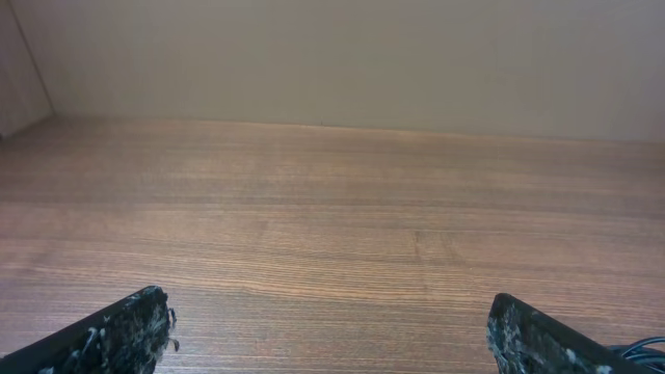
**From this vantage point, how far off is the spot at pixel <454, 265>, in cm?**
Depth: 33.3cm.

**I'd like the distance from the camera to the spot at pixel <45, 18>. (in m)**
I'd estimate 0.542m.

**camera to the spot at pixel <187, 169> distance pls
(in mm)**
Its depth is about 470mm.

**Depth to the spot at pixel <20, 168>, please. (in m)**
I'd estimate 0.455m.

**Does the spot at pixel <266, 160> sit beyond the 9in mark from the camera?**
Yes.

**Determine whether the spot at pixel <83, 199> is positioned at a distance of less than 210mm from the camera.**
No.

